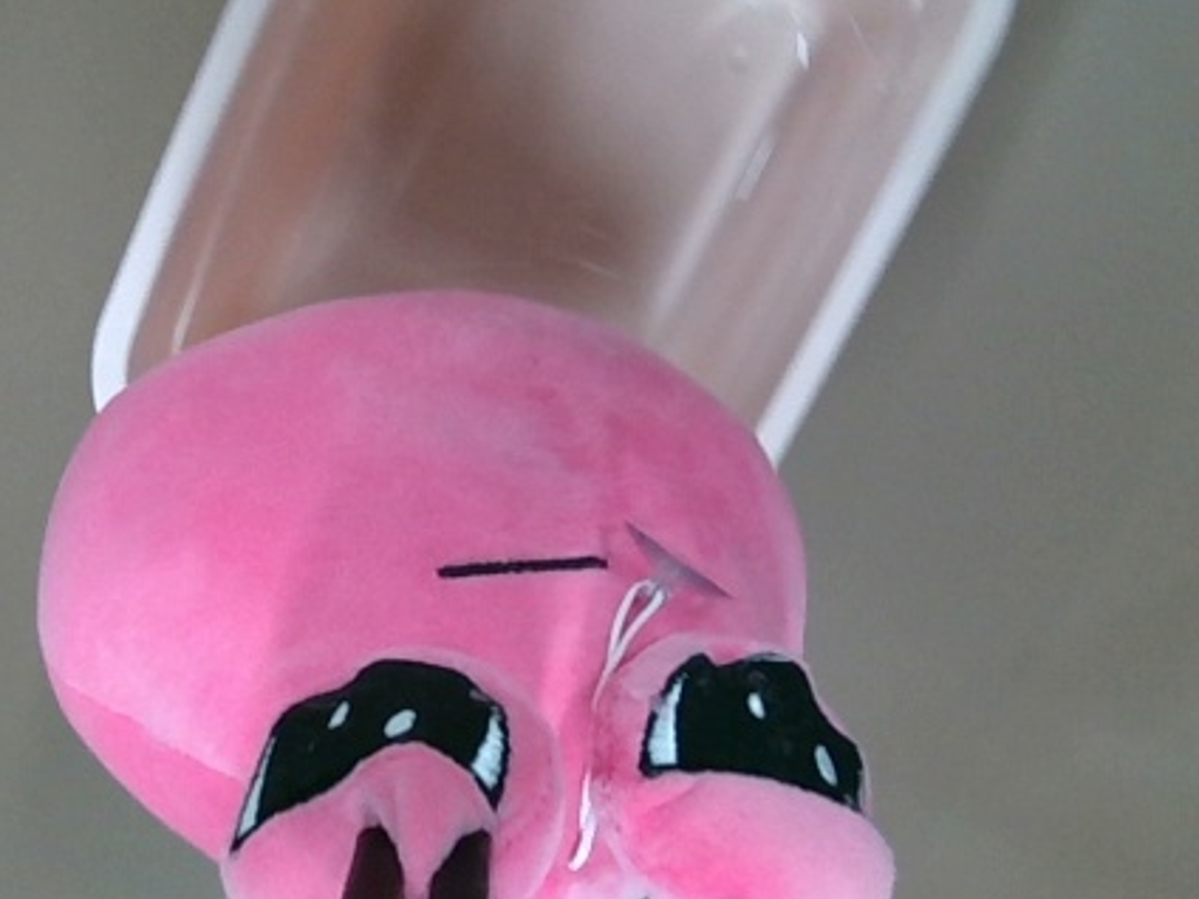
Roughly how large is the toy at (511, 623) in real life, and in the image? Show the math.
True size ≈ 15.1 cm
Edges: (40, 594), (799, 642)
Size in pixels = √((799 − 40)² + (642 − 594)²) = 761 px
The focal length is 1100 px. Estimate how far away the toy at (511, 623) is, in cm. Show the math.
Distance = focal length × true size ÷ size in pixels = 1100 × 15.1 ÷ 761 = 21.8 cm
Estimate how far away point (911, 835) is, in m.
0.568
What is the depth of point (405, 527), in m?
0.206
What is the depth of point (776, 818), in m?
0.165
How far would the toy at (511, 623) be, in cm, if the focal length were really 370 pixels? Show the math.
Distance = focal length × true size ÷ size in pixels = 370 × 15.1 ÷ 761 = 7.3 cm
